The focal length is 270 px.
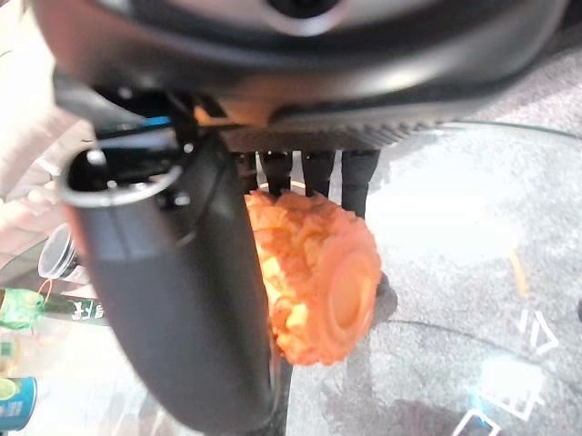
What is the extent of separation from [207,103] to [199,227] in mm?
23

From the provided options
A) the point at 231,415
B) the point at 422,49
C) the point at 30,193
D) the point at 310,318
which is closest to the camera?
the point at 422,49

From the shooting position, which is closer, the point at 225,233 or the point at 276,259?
the point at 225,233

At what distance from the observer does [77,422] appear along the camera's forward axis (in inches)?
12.26

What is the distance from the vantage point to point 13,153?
47.4 cm

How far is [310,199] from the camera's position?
134 millimetres

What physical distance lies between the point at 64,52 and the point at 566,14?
0.277ft

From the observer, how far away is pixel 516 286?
16.5cm

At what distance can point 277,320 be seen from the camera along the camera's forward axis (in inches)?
4.24

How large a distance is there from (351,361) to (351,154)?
15.0 centimetres

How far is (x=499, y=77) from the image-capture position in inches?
1.86

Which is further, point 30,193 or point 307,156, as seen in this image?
point 30,193

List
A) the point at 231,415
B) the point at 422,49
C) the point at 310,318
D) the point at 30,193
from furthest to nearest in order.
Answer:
the point at 30,193
the point at 310,318
the point at 231,415
the point at 422,49

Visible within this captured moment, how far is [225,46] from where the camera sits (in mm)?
43

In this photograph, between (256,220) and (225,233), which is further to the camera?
(256,220)

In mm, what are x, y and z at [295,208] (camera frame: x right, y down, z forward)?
(2, -8, 125)

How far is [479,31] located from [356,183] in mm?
92

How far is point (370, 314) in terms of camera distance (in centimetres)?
12.7

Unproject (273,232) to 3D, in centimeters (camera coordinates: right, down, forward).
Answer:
(-0.7, 0.3, 11.8)

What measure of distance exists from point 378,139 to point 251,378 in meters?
0.069

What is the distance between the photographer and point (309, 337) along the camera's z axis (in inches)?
4.17

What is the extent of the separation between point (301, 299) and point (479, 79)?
0.085m

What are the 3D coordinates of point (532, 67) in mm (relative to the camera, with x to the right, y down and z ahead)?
(43, -28, 48)
